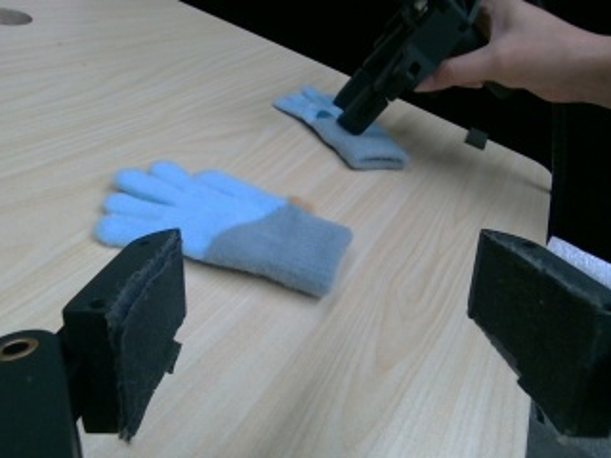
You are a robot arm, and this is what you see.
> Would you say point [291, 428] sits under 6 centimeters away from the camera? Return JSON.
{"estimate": false}
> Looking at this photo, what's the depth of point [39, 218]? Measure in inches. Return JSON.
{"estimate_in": 8.1}
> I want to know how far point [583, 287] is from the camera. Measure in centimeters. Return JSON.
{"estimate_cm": 7.2}
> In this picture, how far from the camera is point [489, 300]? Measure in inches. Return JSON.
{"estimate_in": 3.6}
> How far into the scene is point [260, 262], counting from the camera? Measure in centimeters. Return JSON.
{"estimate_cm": 20.5}
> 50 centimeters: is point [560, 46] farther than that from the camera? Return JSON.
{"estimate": false}
